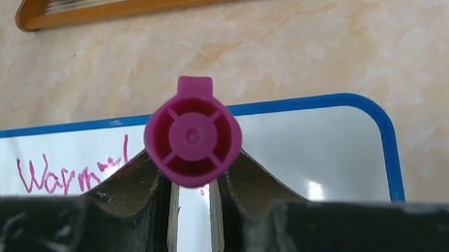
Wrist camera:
What's the minimum gripper opening that fits around the magenta marker?
1.8 cm

For the whiteboard and the magenta marker, whose distance to the camera is larger?
the whiteboard

